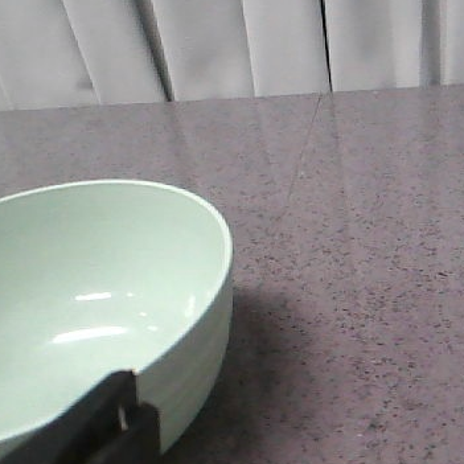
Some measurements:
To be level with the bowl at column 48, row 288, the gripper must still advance 25.8 centimetres.
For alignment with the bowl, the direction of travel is left.
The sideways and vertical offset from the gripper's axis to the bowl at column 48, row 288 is 16.7 centimetres to the left and 9.8 centimetres down.
